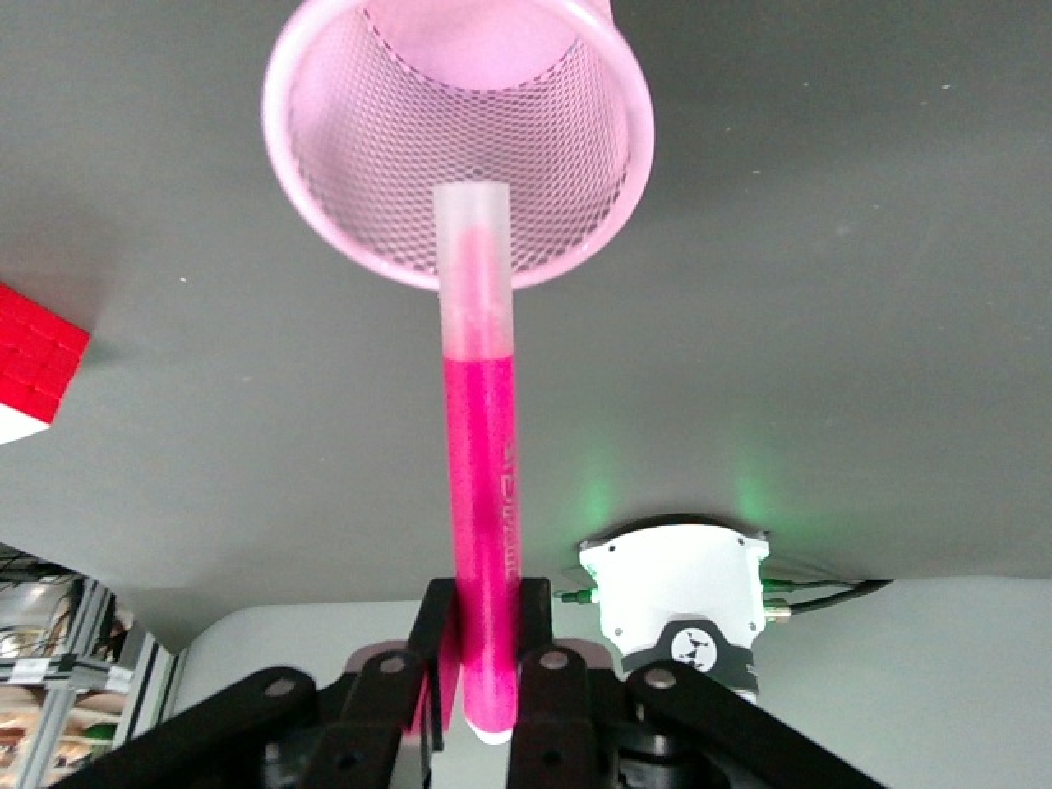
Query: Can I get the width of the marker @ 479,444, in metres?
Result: ~0.015 m
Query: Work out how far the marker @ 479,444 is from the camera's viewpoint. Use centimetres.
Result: ~13.9 cm
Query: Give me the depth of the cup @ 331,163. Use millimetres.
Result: ~168 mm
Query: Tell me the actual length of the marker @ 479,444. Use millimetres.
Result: ~130 mm
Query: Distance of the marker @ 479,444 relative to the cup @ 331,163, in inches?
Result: ~3.5 in
